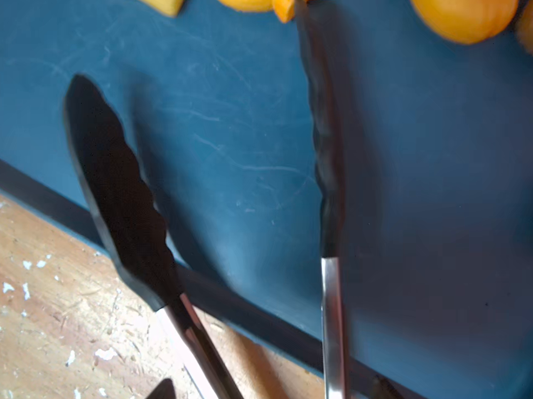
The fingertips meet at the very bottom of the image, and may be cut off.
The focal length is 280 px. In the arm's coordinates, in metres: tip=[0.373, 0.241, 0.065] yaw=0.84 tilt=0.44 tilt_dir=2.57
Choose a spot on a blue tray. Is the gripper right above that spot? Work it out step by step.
Blue tray: pixel (470, 128)
Where the gripper would land: (282, 347)
Offset right in the picture ≈ 0.085 m
Offset up in the picture ≈ 0.095 m
Picture right, in the arm's axes = (cos(yaw), sin(yaw)) = (cos(0.84), sin(0.84)) = (0.667, 0.745)
Picture up, in the arm's axes = (-sin(yaw), cos(yaw)) = (-0.745, 0.667)
Move = offset right × picture right + offset up × picture up = 0.085 × (0.667, 0.745) + 0.095 × (-0.745, 0.667) = (-0.014, 0.127) m
New position = tip + move = (0.373, 0.241) + (-0.014, 0.127) = (0.359, 0.368) m
Length of the move = √((-0.014)² + 0.127²) = 0.128 m
Lined up (within 0.02 m)? 0.128 ≥ 0.02, so no
